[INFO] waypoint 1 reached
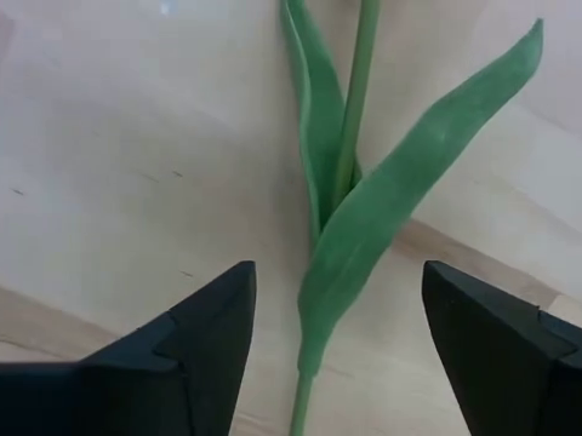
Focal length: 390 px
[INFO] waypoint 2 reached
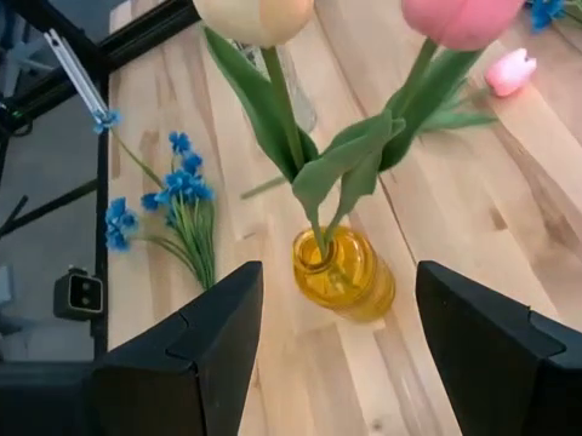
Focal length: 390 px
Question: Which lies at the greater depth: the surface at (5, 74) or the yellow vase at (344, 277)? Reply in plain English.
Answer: Seen from the camera, of the surface at (5, 74) and the yellow vase at (344, 277) the further one is the surface at (5, 74).

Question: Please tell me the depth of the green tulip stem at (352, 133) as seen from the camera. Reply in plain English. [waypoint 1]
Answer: Looking through the camera, the green tulip stem at (352, 133) is about 112mm away.

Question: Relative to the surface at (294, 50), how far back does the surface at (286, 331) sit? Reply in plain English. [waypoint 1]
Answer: Behind the surface at (294, 50), at a greater camera distance, sits the surface at (286, 331), by 21mm.

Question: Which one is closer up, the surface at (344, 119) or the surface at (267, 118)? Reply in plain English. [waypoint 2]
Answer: Between the surface at (344, 119) and the surface at (267, 118), the lens is nearest to the surface at (267, 118).

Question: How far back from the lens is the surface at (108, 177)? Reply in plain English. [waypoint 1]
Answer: The surface at (108, 177) is at a depth of 122mm.

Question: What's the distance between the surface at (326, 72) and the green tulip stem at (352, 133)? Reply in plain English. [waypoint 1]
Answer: Measured in 3D, the distance from the surface at (326, 72) to the green tulip stem at (352, 133) is 19mm.

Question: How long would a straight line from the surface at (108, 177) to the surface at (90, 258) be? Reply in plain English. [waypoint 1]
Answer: The vector from the surface at (108, 177) to the surface at (90, 258) has a length of 27mm.

